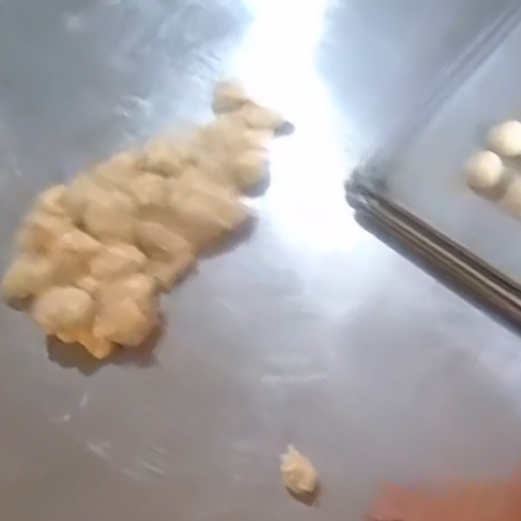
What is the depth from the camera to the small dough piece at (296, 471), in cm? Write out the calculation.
Edge pixels: (292, 444), (292, 490)
True size across the view ≈ 3.9 cm
Size in the image = 490 - 444 = 46 px
Focal length ≈ 680 px
Depth = focal length × true size / size in the image = 680 × 3.9 / 46 = 57.7 cm
